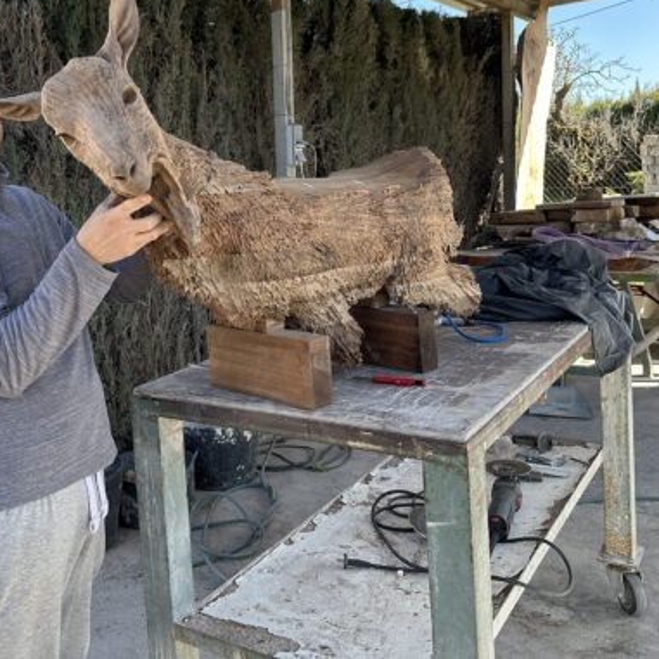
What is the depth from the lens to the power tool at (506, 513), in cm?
211.3
